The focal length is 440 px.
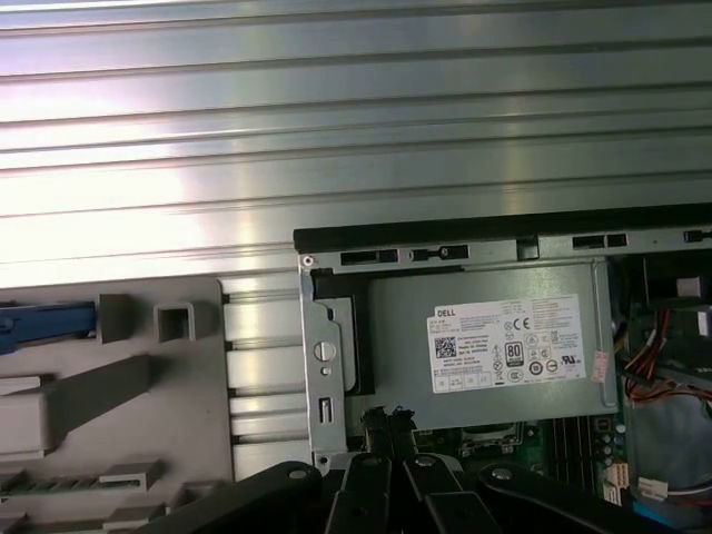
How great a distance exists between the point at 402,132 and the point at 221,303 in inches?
8.29

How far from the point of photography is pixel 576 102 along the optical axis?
1.258ft

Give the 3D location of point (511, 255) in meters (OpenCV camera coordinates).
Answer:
(0.074, -0.008, 0.209)

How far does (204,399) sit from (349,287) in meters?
0.22

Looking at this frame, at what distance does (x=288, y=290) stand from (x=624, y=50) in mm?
364

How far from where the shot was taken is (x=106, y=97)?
1.220 feet

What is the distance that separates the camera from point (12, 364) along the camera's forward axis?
35.6 centimetres

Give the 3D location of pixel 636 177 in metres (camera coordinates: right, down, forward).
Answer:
(0.247, -0.084, 0.383)

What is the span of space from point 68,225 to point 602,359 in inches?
15.94

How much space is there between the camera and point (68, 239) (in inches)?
14.49

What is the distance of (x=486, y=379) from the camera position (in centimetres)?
21.7

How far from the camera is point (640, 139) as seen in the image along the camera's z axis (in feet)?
1.26

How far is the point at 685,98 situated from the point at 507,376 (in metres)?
0.34

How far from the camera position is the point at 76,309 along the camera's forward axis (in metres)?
0.30

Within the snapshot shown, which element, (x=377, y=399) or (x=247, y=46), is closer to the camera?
(x=377, y=399)

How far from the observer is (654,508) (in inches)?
14.33

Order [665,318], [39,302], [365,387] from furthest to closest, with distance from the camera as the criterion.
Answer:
[39,302] > [665,318] > [365,387]

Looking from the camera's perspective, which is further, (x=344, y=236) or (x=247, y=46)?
(x=247, y=46)

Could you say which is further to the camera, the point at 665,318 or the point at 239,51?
the point at 239,51

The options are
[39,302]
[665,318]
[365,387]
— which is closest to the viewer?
[365,387]

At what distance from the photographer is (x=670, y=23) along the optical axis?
388mm

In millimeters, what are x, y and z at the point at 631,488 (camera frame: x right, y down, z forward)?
(229, 180, 361)

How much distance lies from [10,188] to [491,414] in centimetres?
41.4
